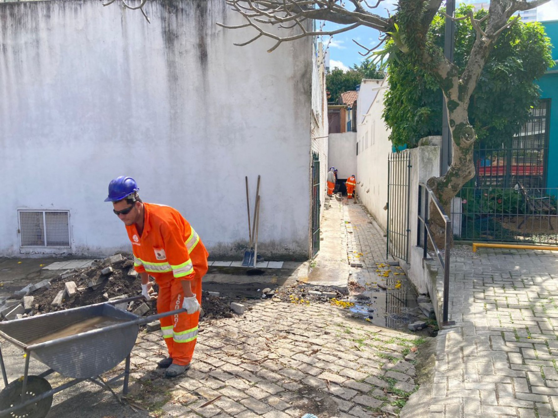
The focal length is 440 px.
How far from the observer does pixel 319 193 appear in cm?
1095

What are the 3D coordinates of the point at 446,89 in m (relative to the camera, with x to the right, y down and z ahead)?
(2.65, -1.90, 6.91)

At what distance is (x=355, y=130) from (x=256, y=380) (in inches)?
1108

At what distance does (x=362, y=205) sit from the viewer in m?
21.2

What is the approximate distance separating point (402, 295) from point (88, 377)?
17.2ft

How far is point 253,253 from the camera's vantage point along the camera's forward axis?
28.3ft

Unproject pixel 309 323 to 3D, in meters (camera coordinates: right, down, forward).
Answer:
(0.38, 1.43, 5.45)

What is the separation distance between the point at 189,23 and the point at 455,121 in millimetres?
5434

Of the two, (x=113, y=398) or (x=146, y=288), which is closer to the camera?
(x=113, y=398)

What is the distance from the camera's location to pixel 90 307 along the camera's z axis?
392 cm

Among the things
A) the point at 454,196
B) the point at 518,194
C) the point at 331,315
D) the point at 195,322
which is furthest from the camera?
the point at 518,194

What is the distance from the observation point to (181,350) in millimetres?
4109

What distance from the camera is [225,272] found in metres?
8.13

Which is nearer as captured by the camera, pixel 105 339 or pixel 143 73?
pixel 105 339

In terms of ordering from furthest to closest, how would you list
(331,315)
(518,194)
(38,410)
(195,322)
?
(518,194), (331,315), (195,322), (38,410)

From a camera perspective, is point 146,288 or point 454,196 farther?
point 454,196

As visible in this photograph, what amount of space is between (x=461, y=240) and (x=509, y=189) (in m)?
1.45

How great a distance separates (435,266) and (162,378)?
431 centimetres

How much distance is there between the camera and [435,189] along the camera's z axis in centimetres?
737

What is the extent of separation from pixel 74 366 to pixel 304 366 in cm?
205

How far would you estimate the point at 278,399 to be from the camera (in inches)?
143

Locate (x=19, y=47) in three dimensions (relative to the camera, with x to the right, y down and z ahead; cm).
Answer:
(-548, -342, 923)

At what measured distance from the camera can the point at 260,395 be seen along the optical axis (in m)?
3.69
